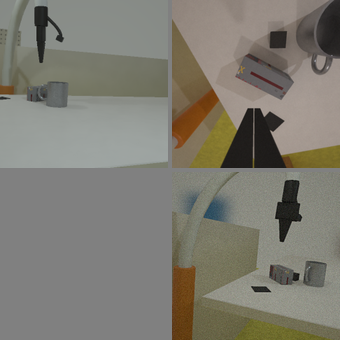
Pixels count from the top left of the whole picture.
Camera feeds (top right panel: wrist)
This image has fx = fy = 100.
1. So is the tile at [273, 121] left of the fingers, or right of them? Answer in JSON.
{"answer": "right"}
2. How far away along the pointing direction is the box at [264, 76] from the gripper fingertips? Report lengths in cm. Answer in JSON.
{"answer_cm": 10.3}
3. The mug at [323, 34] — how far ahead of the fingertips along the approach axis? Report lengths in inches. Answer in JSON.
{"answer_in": 5.9}
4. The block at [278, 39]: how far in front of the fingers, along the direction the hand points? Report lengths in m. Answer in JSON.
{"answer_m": 0.132}
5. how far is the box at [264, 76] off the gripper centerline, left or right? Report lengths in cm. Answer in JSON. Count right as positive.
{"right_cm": 2.1}
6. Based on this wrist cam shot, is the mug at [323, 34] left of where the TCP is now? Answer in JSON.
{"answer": false}
